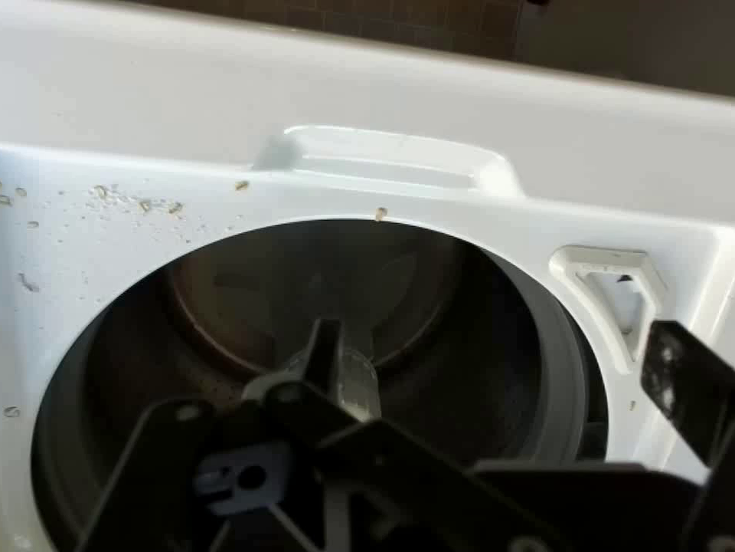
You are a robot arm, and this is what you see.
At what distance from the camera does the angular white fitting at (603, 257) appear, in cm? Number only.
40.5
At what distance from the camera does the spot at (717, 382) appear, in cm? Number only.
12.3
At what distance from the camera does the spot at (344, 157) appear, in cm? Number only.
34.5
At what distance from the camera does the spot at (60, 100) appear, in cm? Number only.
30.8
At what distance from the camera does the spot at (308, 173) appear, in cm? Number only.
34.9
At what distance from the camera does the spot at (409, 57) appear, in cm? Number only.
31.5
